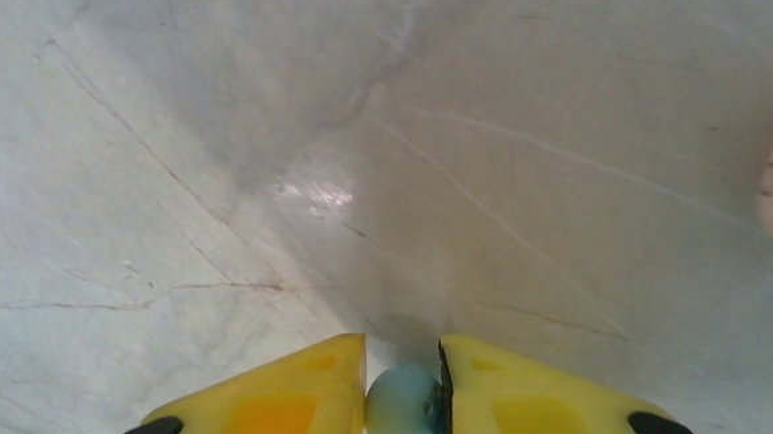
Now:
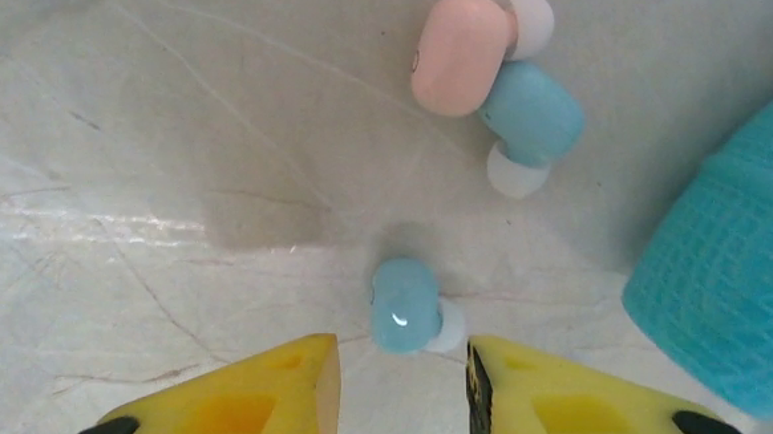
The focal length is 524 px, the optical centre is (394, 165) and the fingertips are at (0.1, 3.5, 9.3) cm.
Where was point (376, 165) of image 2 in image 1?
[696, 294]
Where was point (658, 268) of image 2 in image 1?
out of view
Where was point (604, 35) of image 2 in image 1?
out of view
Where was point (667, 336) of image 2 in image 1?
out of view
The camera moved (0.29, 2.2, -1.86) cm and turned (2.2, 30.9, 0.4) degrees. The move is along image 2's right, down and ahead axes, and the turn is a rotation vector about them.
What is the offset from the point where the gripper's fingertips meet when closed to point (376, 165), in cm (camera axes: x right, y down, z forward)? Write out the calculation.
Same point in image 1: (696, 294)
Lens distortion: small
Without the rotation = (696, 294) rotated by (-2.2, -30.9, -0.4) degrees = (387, 296)
Parallax in y = 296 - 165 = 131 px
Pixels from centre = 296 - 165 = 131 px
Depth = (focal length * move down - pixels from centre * move ahead) / parallax = (524 * 2.2 - 131 * (-1.86)) / 131 = (1152.8 - (-243.66)) / 131 = 1396.46 / 131 = 10.7 cm
Right of the camera = (x - centre x) * depth / focal length = (376 - 394) * 10.7 / 524 = -0.4 cm
Down from the camera = (y - centre y) * depth / focal length = (165 - 165) * 10.7 / 524 = 0.0 cm
Offset = (right, down, depth) - fingertips = (-0.4, 0.0, 10.7) - (0.1, 3.5, 9.3) = (-0.5, -3.5, 1.4) cm
Between the fingers? no
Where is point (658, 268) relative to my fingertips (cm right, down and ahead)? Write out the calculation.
Same point in image 1: out of view, so can't triangulate
Depth by eye ≈ 11.0 cm
Right of the camera = (x - centre x) * depth / focal length = (658 - 394) * 11.0 / 524 = 5.5 cm
Down from the camera = (y - centre y) * depth / focal length = (268 - 165) * 11.0 / 524 = 2.2 cm
Offset = (right, down, depth) - fingertips = (5.5, 2.2, 11.0) - (0.1, 3.5, 9.3) = (5.4, -1.3, 1.7) cm
Between the fingers? no
